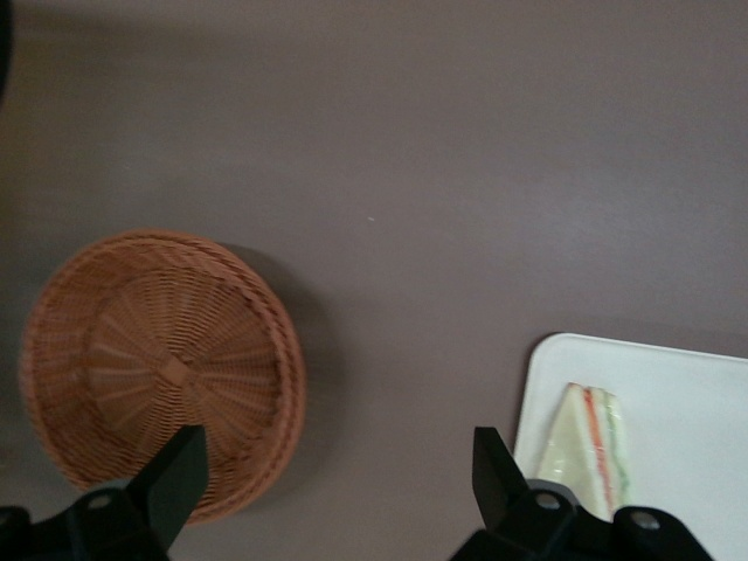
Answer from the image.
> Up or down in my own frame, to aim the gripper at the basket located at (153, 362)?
down
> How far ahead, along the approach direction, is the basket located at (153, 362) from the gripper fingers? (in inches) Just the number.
12.0
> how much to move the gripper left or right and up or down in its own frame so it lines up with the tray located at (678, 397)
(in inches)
12.0 right, then 3.9 down
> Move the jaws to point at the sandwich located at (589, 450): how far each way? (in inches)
8.6 right, then 5.8 down
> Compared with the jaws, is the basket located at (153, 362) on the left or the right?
left
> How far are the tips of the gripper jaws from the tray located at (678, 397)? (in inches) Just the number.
16.1
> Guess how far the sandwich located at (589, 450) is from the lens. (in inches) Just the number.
17.0
